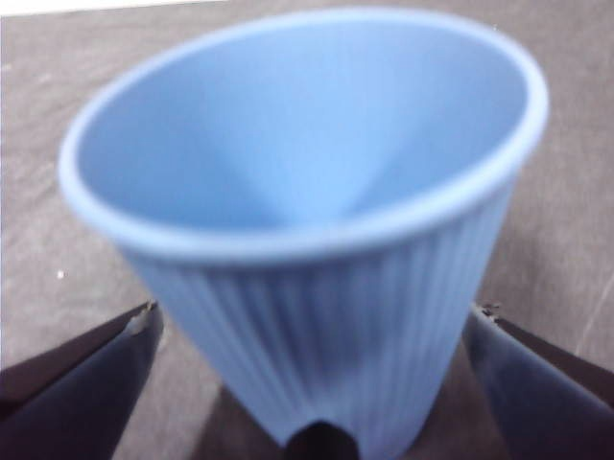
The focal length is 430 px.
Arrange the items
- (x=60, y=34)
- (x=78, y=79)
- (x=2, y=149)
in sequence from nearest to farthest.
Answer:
(x=2, y=149), (x=78, y=79), (x=60, y=34)

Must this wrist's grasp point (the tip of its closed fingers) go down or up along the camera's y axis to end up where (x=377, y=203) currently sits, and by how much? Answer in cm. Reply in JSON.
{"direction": "up", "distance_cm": 3.4}

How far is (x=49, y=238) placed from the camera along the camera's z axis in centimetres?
23.5

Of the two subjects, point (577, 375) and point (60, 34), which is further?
point (60, 34)

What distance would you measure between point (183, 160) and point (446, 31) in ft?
0.220

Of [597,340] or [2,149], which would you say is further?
[2,149]

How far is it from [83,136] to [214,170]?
41mm

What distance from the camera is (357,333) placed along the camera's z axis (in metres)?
0.069

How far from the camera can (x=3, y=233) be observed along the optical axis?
0.243 meters

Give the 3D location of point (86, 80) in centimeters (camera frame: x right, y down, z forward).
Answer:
(-21.6, -14.1, 41.3)

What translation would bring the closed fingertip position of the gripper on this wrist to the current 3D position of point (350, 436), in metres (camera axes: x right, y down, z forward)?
(0.009, 0.023, -0.031)

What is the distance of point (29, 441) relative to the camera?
0.247 feet

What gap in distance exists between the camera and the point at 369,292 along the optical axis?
0.062 meters

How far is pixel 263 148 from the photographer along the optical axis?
4.84 inches

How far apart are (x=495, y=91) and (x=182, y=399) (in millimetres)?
139

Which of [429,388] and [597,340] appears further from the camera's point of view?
[597,340]

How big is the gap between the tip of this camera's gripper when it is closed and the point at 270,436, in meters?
0.045

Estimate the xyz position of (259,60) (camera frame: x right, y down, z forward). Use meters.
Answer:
(-0.014, -0.043, 0.111)

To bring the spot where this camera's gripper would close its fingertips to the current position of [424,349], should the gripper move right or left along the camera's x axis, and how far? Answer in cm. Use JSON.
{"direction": "right", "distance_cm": 2.1}

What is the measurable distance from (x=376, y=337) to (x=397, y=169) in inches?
2.52

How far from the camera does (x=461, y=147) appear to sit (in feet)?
0.323

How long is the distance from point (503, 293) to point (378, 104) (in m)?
0.100

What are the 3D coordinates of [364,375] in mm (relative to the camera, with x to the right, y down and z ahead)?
(9, 27, 81)

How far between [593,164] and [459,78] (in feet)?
0.560

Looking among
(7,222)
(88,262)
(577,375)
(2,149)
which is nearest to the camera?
(577,375)

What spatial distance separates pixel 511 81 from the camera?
81mm

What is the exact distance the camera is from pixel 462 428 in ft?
0.448
